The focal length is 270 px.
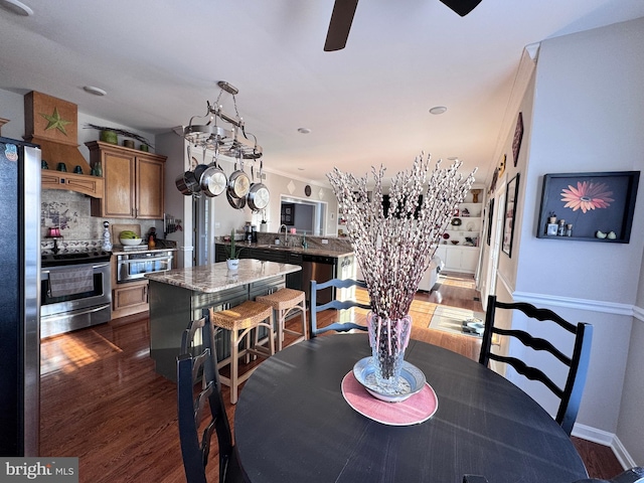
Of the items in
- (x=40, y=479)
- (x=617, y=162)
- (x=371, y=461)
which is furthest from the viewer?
(x=617, y=162)

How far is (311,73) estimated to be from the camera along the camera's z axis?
7.28 ft

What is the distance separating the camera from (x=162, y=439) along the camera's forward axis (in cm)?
164

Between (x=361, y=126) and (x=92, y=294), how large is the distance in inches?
149

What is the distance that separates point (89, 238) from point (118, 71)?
229cm

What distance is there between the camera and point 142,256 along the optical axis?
11.9 feet

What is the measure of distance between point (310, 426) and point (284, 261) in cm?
372

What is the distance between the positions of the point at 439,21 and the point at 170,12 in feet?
5.22

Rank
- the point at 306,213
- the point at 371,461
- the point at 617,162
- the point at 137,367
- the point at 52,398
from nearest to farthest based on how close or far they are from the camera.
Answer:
the point at 371,461 < the point at 617,162 < the point at 52,398 < the point at 137,367 < the point at 306,213

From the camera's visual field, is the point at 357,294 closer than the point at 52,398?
No

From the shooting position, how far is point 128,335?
3.00 metres

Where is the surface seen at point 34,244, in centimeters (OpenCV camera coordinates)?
(-126, 1, 118)

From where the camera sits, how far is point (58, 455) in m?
1.50

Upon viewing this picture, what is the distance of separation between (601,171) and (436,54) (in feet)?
4.18

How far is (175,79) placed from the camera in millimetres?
2369

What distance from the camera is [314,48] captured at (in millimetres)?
1894

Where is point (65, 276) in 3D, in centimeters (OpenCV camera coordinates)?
(-274, 37, 288)

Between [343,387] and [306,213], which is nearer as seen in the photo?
[343,387]

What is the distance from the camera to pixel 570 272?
1.70 meters

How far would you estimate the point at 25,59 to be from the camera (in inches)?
86.8

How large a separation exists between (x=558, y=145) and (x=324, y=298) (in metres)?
3.30

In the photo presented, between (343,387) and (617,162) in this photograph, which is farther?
(617,162)

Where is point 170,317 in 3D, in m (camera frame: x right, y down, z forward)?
(-1.20, 0.60, 2.14)
